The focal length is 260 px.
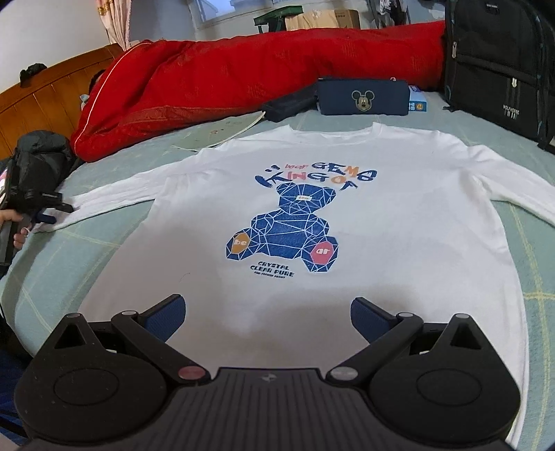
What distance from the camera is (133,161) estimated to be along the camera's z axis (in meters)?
0.573

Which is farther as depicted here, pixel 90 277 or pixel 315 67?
pixel 315 67

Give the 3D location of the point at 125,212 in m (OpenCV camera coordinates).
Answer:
(-0.225, -0.043, 0.364)

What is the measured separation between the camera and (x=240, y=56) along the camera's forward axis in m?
0.635

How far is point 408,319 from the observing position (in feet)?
0.275

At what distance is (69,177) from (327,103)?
34.83 inches

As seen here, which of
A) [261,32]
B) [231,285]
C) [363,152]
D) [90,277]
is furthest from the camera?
[261,32]

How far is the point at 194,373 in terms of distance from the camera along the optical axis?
0.186 feet

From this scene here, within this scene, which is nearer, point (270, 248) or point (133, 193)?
point (270, 248)

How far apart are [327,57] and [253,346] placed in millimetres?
679

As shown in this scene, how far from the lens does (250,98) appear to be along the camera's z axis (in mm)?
611

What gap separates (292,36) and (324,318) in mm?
815

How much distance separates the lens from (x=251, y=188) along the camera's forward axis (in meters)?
0.312

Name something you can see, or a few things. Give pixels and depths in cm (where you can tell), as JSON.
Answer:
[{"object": "white shirt", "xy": [347, 215], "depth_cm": 24.1}, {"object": "black backpack", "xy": [500, 62]}]

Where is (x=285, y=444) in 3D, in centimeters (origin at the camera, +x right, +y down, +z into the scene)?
(0.3, 3.6, 3.5)

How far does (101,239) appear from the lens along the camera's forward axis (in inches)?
12.66

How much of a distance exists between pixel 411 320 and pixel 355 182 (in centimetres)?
21.9

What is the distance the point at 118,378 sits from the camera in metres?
0.048
